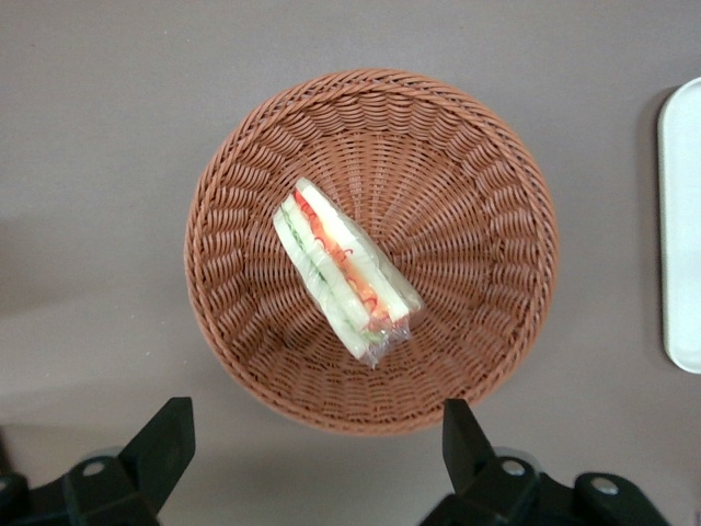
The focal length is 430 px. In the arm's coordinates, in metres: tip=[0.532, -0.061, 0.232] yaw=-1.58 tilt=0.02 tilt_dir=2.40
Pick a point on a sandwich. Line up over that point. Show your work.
Sandwich: at (345, 273)
Spot straight below the gripper: (336, 317)
Error right in the picture ≈ 0.007 m
Error up in the picture ≈ 0.026 m
Picture right, in the arm's axes = (cos(yaw), sin(yaw)) = (cos(-1.58), sin(-1.58)) = (-0.009, -1.000)
Picture up, in the arm's axes = (-sin(yaw), cos(yaw)) = (1.000, -0.009)
Move = error right × picture right + error up × picture up = 0.007 × (-0.009, -1.000) + 0.026 × (1.000, -0.009) = (0.026, -0.007) m
Goal = tip + move = (0.532, -0.061) + (0.026, -0.007) = (0.558, -0.068) m
Length of the move = √(0.026² + (-0.007)²) = 0.027 m
Lined up before moving (within 0.02 m)? 0.027 ≥ 0.02, so no
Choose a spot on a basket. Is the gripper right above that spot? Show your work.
Basket: at (493, 329)
Spot straight below the gripper: (336, 317)
Error right in the picture ≈ 0.131 m
Error up in the picture ≈ -0.038 m
Picture right, in the arm's axes = (cos(yaw), sin(yaw)) = (cos(-1.58), sin(-1.58)) = (-0.009, -1.000)
Picture up, in the arm's axes = (-sin(yaw), cos(yaw)) = (1.000, -0.009)
Move = error right × picture right + error up × picture up = 0.131 × (-0.009, -1.000) + (-0.038) × (1.000, -0.009) = (-0.039, -0.131) m
Goal = tip + move = (0.532, -0.061) + (-0.039, -0.131) = (0.493, -0.192) m
Length of the move = √((-0.039)² + (-0.131)²) = 0.137 m
Lined up (within 0.02 m)? 0.137 ≥ 0.02, so no
